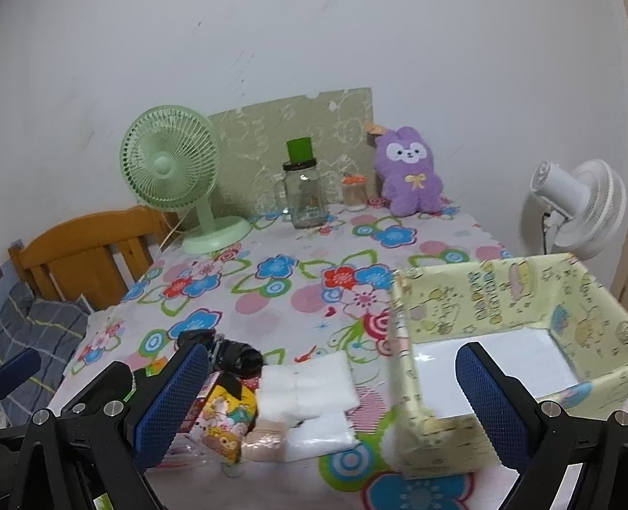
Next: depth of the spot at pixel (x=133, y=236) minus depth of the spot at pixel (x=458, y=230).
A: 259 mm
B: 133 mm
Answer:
A
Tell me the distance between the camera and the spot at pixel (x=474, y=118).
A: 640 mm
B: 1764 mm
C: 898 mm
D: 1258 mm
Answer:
A
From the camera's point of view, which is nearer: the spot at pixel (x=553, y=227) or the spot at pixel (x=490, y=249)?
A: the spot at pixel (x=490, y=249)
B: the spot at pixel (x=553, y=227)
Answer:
A
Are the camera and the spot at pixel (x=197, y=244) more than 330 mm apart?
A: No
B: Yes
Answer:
B
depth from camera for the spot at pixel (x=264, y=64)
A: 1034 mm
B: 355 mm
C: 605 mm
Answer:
C
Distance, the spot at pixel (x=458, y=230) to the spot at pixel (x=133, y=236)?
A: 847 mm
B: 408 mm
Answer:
A
